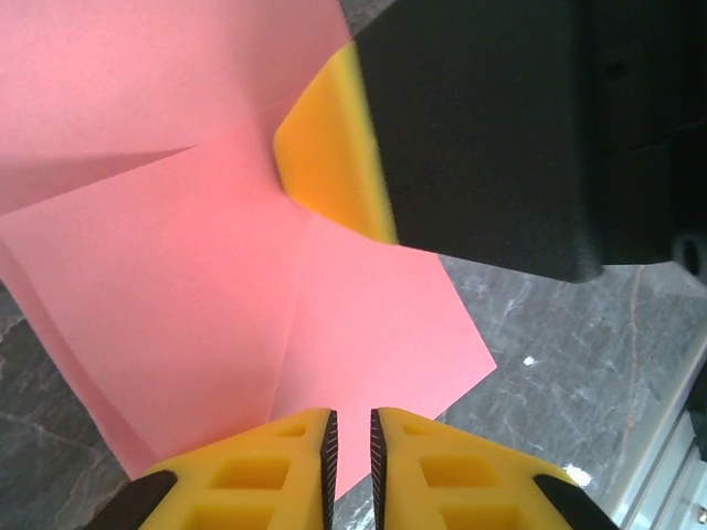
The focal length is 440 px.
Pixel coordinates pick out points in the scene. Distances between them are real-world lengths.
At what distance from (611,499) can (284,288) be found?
0.684 ft

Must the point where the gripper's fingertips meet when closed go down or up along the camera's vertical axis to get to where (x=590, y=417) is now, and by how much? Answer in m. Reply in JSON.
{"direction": "down", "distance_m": 0.035}

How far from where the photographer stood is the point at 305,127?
0.087 m

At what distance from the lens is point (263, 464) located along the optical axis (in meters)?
0.071

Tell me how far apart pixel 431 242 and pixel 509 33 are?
34mm

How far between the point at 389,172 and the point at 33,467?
86 mm

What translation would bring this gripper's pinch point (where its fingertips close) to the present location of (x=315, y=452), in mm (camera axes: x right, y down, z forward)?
(-6, -5, -23)

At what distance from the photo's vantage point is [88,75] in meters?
0.084

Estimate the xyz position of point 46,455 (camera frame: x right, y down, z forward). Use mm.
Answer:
(-58, 36, 82)

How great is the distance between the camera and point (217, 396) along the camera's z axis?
100mm

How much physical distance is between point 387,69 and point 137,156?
54mm

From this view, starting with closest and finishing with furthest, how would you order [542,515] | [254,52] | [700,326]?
[542,515], [254,52], [700,326]

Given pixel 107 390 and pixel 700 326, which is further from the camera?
pixel 700 326

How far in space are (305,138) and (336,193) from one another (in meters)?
0.013

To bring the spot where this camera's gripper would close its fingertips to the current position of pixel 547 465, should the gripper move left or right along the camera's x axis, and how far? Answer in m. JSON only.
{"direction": "right", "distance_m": 0.030}

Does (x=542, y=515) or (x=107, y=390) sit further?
(x=107, y=390)

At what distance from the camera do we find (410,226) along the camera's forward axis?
3.05 inches

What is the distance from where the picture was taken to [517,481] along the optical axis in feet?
0.201

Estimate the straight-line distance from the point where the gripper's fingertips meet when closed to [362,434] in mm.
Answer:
34

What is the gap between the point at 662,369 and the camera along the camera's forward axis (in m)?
0.240

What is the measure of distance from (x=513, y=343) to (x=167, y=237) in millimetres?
127

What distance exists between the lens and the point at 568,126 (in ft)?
0.204

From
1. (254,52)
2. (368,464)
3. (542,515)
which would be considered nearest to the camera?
(542,515)

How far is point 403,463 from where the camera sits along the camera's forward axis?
66 mm

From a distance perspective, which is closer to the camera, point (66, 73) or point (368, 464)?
point (66, 73)

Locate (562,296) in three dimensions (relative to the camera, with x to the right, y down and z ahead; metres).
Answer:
(0.089, 0.013, 0.180)

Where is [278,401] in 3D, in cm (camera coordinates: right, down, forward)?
(-1.7, 3.4, 10.9)
